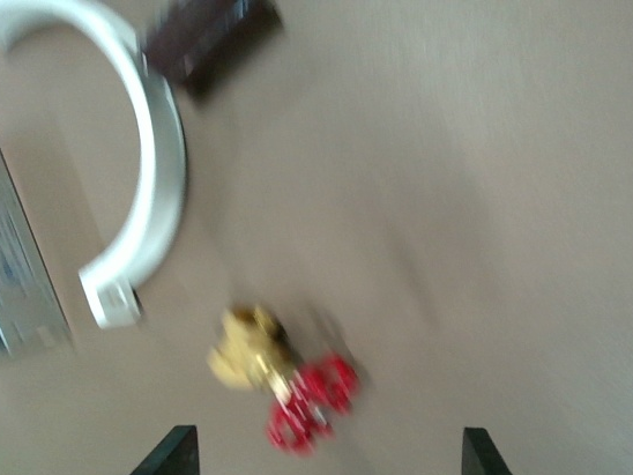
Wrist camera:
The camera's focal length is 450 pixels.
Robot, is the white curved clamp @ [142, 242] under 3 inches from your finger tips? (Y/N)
N.

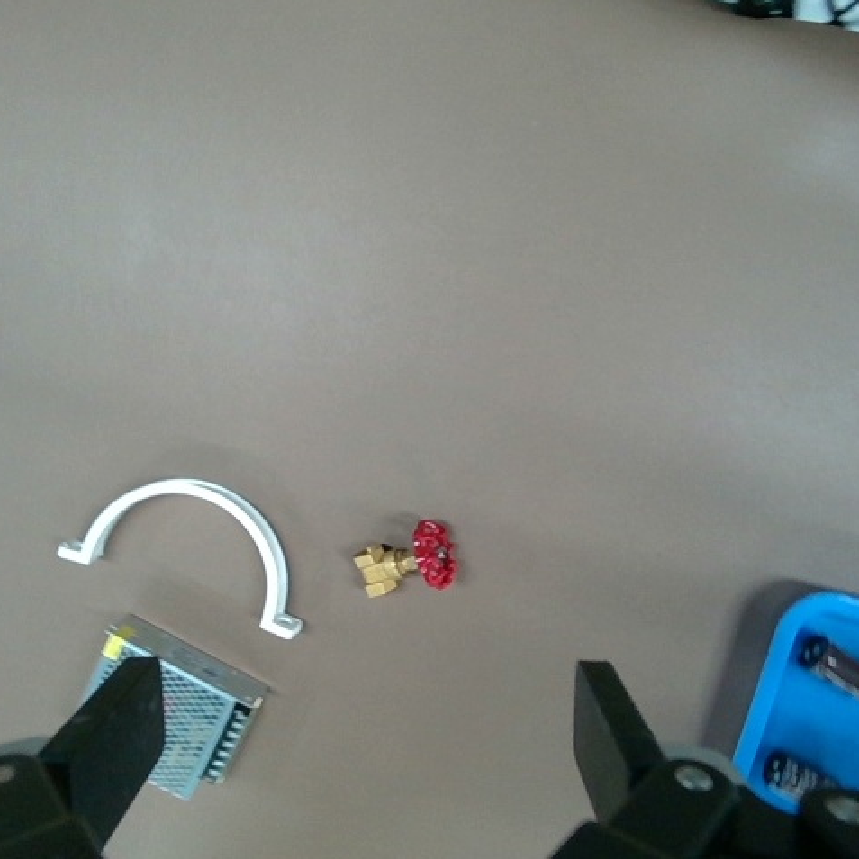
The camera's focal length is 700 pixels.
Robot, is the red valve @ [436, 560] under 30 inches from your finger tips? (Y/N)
Y.

